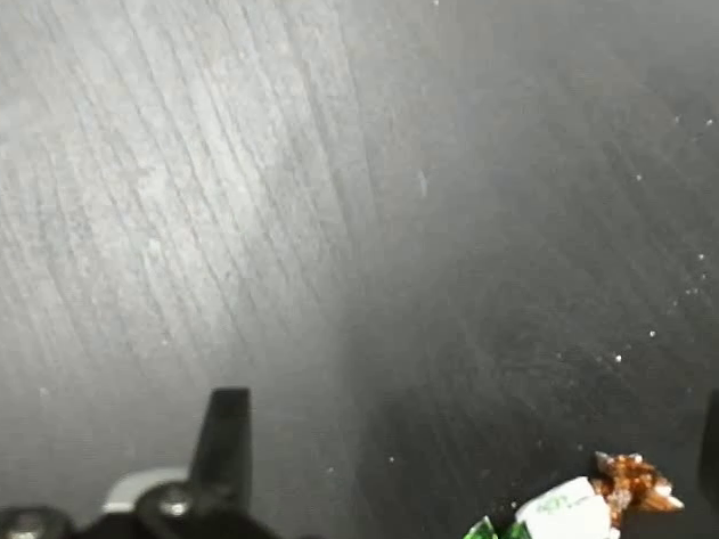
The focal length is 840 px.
What's the camera's distance to point (654, 450)?
approx. 22.3 centimeters
Can you tell how far point (317, 137) is from the camera?
approx. 23.7 centimeters
So how far is point (654, 450) from point (169, 154)?
approx. 15.7 centimeters
How far is point (317, 137) from point (400, 290)?
approx. 4.9 centimeters
